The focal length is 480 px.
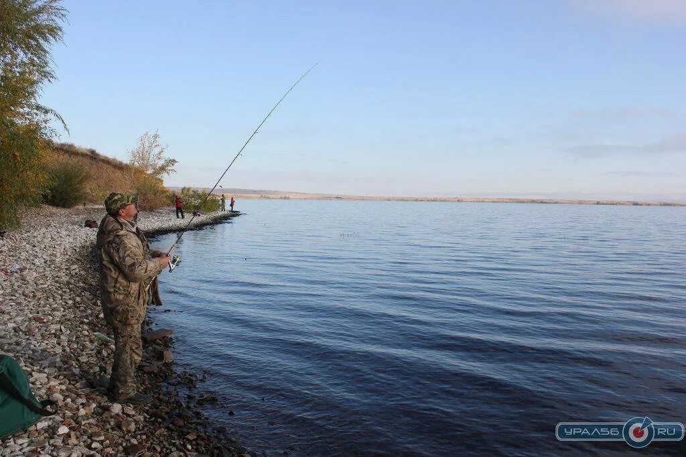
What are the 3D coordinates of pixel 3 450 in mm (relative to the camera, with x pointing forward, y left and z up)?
(4684, 3305, -2163)

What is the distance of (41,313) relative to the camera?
969 cm

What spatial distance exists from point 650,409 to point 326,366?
19.0 feet

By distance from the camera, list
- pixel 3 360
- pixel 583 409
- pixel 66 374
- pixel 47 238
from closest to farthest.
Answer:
pixel 3 360, pixel 66 374, pixel 583 409, pixel 47 238

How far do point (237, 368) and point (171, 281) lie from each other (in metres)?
11.0

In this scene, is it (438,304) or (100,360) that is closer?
(100,360)

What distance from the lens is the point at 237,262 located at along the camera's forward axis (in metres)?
25.1

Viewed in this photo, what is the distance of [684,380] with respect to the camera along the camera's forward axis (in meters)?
9.38

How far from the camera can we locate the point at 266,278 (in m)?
20.3

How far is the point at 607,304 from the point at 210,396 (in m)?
13.8

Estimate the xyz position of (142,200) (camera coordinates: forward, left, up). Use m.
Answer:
(48.06, 20.05, 2.78)

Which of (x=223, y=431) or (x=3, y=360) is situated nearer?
(x=3, y=360)

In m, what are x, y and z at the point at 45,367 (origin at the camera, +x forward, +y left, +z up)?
(6.81, 4.22, -1.97)

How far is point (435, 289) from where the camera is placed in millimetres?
18172

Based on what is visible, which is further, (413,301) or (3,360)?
(413,301)

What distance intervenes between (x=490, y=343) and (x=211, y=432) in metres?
7.19

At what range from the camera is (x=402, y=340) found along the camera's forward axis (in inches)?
463

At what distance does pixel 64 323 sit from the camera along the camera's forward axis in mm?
9438

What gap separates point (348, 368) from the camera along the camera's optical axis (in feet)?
31.9

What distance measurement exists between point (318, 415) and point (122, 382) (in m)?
3.00

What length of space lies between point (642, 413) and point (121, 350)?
8.17m

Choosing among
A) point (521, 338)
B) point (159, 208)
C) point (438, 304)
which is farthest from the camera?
point (159, 208)

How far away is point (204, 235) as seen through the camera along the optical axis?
133 ft
